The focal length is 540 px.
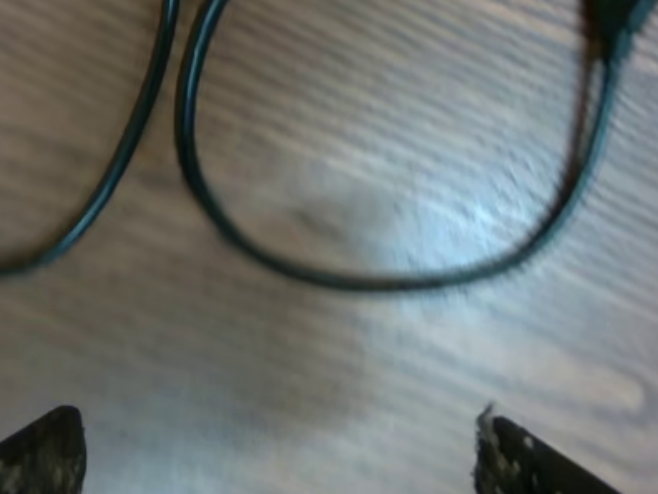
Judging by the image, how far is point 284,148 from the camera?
0.162m

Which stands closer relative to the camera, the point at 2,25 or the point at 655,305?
the point at 2,25

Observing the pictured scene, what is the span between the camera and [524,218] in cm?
17.1

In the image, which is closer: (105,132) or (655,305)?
(105,132)

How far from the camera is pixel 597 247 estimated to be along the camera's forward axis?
174 mm

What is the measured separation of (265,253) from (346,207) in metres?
0.029

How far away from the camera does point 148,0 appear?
0.153 meters

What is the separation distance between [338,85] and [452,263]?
6.5 cm

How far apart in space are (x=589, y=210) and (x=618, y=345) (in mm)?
45

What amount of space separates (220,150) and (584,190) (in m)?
0.112

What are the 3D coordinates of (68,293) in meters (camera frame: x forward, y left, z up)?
(0.162, 0.081, -0.014)

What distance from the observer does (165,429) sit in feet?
0.557

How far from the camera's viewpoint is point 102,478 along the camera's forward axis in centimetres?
17.0

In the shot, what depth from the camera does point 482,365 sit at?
175 mm

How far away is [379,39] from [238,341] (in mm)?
101

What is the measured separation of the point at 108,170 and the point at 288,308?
0.069 m

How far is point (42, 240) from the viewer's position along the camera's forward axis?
160 mm

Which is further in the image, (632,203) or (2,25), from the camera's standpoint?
(632,203)

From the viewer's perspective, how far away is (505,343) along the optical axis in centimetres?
17.5

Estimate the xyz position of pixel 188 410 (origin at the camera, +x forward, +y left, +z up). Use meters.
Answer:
(0.170, 0.045, -0.052)

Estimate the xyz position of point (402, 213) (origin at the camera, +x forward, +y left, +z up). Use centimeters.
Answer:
(16.7, -2.2, 1.0)
